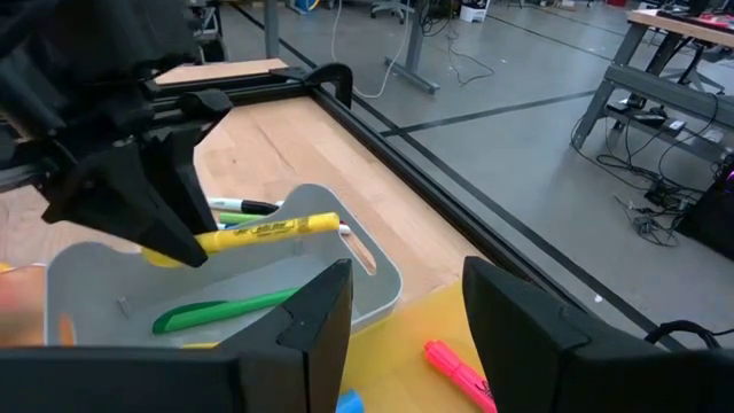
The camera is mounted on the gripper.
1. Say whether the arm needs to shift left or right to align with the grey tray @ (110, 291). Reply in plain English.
Left, I think.
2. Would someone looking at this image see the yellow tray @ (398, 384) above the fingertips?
No.
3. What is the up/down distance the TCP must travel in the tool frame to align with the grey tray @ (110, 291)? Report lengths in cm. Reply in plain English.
Approximately 9.3 cm down.
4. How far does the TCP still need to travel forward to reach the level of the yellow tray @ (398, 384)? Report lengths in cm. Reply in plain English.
Roughly 11.3 cm ahead of the tips.
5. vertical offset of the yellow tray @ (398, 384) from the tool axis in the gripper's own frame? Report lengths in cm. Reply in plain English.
16.0 cm down in the wrist view.
